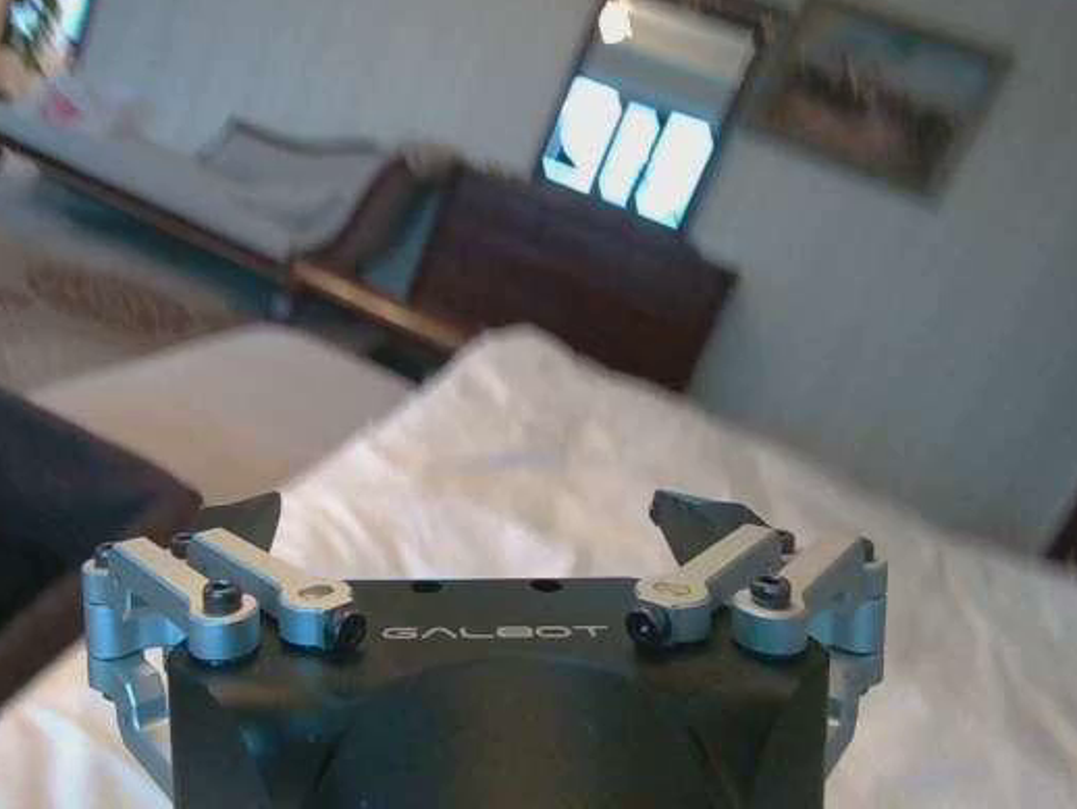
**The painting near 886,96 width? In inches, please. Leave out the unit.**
22.1

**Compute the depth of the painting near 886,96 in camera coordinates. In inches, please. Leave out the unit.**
124.8

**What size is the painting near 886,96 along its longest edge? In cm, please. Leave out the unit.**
80.2

